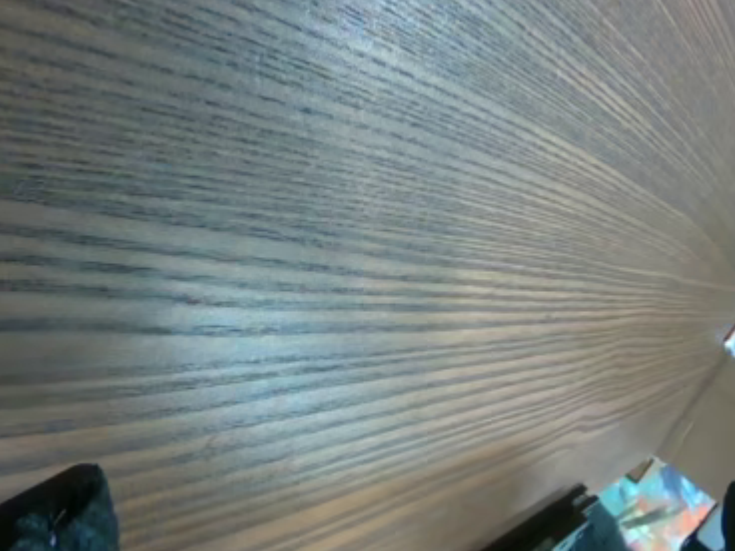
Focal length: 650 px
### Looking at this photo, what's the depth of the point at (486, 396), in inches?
That's 10.8 in.

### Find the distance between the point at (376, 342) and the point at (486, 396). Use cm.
Roughly 10.4 cm.

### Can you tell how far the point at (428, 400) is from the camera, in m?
Estimated at 0.236 m.

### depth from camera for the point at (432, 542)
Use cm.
34.7 cm or so.

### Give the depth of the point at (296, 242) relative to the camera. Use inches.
Around 5.6 in.

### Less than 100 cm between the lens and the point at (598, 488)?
yes

